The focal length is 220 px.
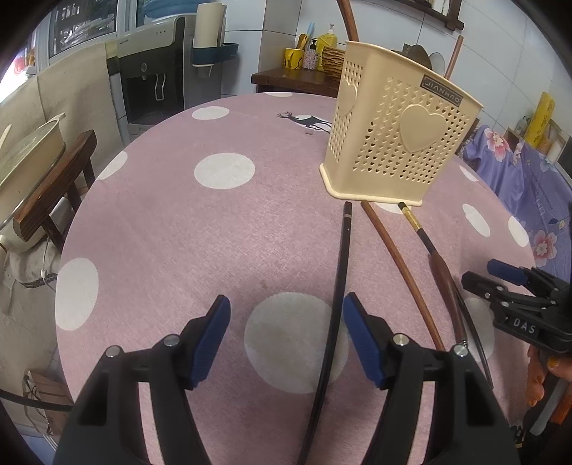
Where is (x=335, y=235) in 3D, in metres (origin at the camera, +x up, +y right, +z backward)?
(0.005, 0.042, -0.188)

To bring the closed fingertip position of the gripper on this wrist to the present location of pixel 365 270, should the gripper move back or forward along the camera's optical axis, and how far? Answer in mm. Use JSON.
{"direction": "forward", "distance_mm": 39}

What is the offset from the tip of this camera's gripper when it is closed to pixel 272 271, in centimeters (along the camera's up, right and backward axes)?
(1.2, -1.0, -2.9)

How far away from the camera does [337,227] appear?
0.639ft

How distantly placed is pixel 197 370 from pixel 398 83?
21.0 cm

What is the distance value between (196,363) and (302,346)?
0.081 metres

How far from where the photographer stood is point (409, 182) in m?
0.207

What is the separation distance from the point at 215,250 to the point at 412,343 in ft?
0.475

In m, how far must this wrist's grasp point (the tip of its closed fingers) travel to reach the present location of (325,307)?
0.034

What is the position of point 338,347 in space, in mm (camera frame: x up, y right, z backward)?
(-71, 34, -130)

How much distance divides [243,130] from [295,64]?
2.586 ft

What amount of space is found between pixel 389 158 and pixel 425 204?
10.7 centimetres

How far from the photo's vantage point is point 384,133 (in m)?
0.158

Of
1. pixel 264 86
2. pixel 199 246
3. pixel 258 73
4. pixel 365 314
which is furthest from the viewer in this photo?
pixel 264 86

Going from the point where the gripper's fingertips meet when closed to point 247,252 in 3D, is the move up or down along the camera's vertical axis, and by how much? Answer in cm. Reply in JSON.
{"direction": "up", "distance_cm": 2.5}

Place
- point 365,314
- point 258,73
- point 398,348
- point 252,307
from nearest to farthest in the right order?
point 398,348 < point 365,314 < point 252,307 < point 258,73

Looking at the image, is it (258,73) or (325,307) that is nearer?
(325,307)

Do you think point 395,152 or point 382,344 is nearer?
point 382,344

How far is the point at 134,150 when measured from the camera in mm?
240

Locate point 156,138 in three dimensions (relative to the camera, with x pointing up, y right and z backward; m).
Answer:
(0.153, -0.197, -0.261)

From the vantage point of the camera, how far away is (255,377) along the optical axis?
113mm

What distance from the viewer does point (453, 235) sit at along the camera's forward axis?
0.215 meters

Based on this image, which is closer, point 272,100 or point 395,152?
point 395,152

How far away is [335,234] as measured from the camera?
189 mm

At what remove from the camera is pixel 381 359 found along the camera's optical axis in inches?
2.59

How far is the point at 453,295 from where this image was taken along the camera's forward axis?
0.153 metres

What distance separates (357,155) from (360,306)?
13.7 centimetres
